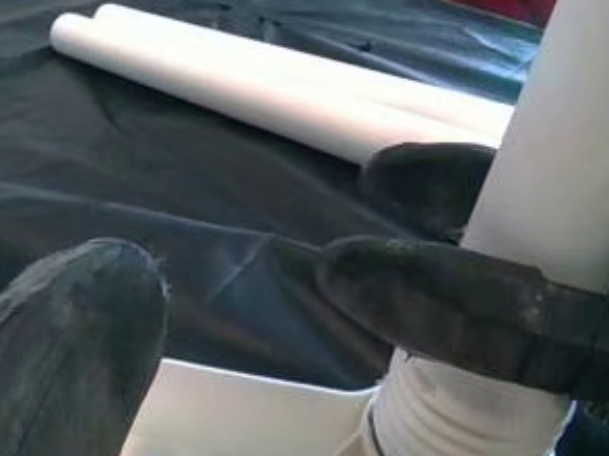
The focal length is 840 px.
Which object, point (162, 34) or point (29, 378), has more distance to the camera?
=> Point (162, 34).
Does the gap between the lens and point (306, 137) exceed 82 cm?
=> No.
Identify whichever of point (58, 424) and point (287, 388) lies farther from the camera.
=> Point (287, 388).
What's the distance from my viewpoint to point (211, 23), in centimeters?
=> 58.2 cm.
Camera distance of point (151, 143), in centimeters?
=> 42.7 cm.
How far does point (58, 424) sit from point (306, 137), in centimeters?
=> 37.1 cm.
